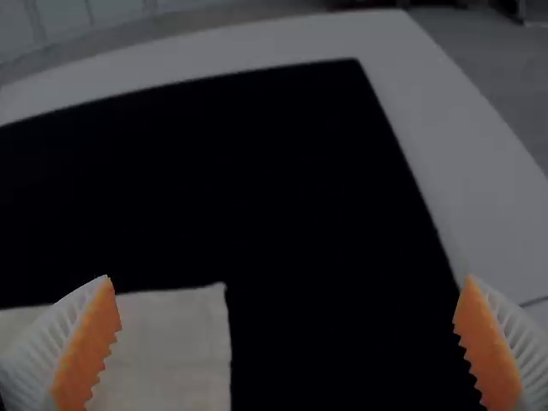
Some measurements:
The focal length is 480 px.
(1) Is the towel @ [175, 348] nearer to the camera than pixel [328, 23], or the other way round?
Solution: The towel @ [175, 348].
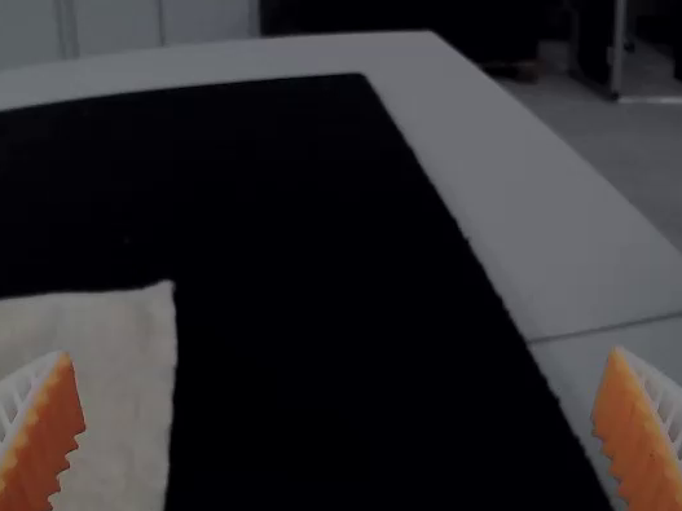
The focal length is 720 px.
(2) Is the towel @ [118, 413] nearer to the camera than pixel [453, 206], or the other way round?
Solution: The towel @ [118, 413].
